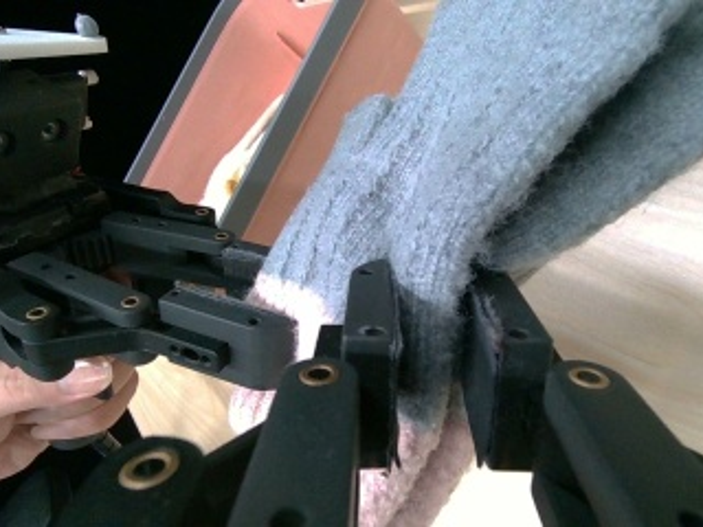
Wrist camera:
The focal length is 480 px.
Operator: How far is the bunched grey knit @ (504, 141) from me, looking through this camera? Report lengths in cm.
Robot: 8.7
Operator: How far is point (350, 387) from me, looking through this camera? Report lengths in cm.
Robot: 6.6
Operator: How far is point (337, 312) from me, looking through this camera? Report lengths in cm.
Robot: 13.4
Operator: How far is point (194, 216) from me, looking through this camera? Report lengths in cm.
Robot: 19.2
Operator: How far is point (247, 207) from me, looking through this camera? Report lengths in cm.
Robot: 26.6
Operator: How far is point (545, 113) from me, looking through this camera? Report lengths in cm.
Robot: 8.3
